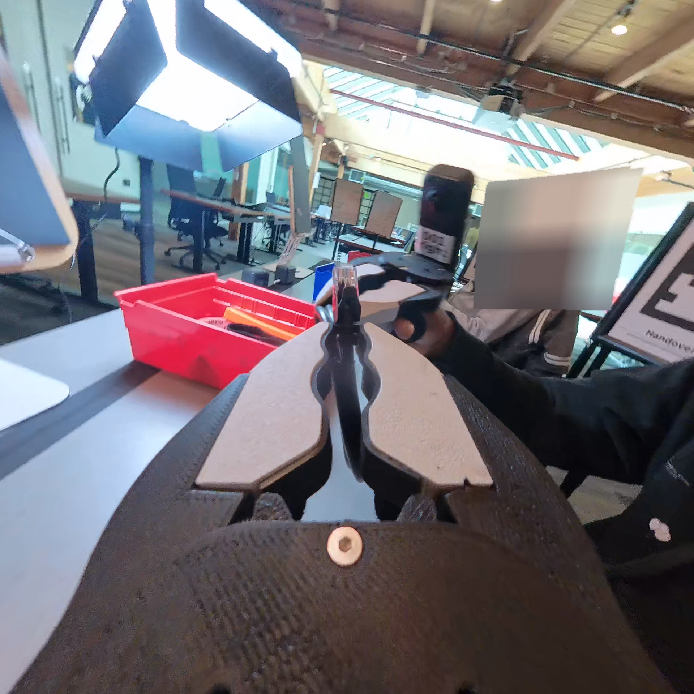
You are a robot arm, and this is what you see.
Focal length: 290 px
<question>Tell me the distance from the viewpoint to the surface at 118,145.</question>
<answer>approximately 19.2 inches</answer>
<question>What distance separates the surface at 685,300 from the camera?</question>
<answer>approximately 22.4 inches</answer>
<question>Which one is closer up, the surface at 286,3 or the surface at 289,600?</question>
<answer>the surface at 289,600</answer>
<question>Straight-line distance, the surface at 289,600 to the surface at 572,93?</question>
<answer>approximately 227.6 inches</answer>
